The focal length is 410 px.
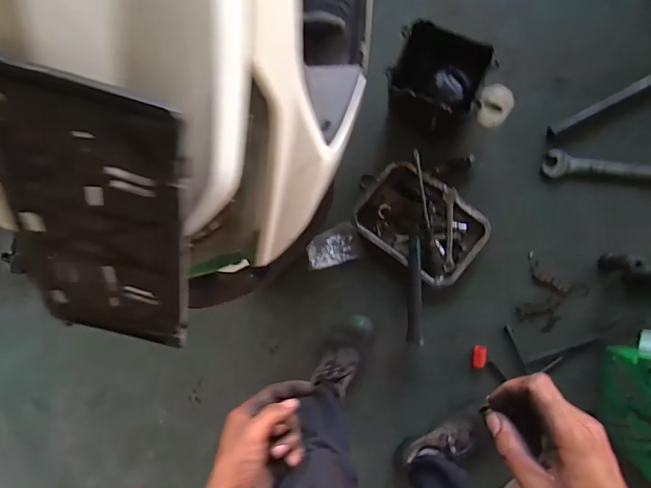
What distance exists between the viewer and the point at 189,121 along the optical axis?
0.310m

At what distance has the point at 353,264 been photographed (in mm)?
1049

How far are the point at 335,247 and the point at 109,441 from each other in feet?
2.757

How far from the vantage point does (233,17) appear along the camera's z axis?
289 mm

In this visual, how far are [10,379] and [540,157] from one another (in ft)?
5.113

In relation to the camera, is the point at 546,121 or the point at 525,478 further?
the point at 546,121

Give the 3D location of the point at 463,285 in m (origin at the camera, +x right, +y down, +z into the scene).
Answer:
(0.341, 0.104, 1.017)

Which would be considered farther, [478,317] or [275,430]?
[478,317]

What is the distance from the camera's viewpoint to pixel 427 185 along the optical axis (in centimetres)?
100.2

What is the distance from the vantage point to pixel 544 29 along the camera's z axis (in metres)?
0.948

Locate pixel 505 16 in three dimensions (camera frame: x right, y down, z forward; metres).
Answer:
(0.446, -0.564, 1.021)

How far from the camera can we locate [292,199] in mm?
466

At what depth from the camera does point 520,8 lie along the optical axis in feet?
3.301

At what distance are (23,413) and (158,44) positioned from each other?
1.346 m

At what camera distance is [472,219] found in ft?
3.255

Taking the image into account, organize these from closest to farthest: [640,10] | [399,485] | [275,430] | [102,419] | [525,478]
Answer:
[525,478] < [275,430] < [640,10] < [399,485] < [102,419]

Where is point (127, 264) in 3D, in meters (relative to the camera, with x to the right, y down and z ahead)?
(-0.175, 0.019, 0.372)

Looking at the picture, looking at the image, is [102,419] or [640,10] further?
[102,419]

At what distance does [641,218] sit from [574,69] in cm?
35.0

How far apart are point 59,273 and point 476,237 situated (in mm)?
859

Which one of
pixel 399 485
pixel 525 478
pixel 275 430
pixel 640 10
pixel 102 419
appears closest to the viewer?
pixel 525 478

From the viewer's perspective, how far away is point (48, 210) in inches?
13.41

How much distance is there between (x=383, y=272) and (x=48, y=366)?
0.984m
